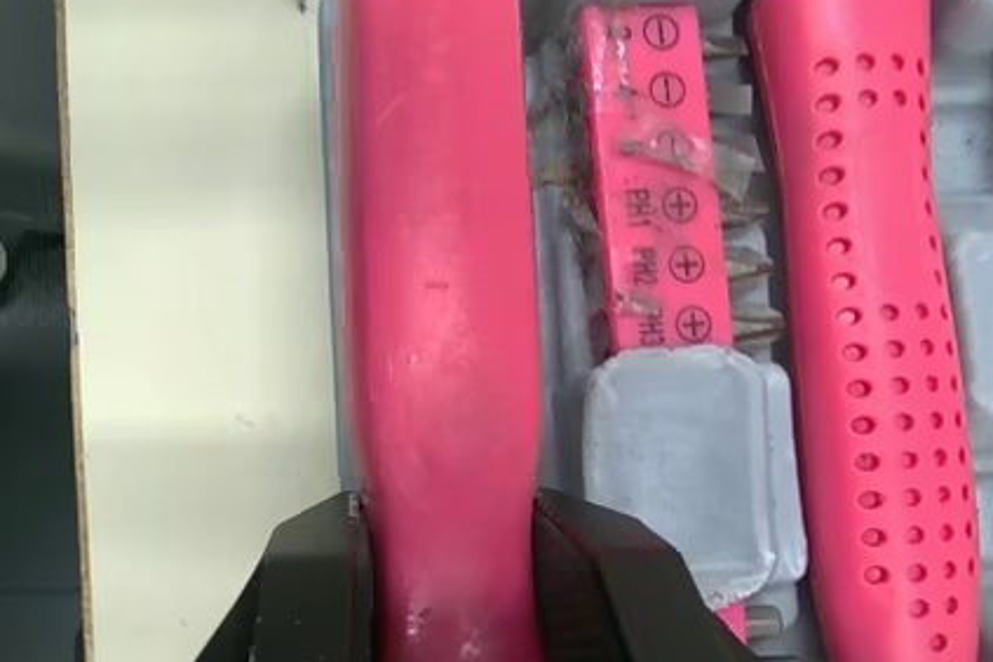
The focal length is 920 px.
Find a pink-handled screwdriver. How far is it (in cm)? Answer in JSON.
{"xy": [836, 26], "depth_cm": 11.5}
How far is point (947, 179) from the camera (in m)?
0.12
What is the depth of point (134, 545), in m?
0.13
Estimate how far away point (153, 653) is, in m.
0.13
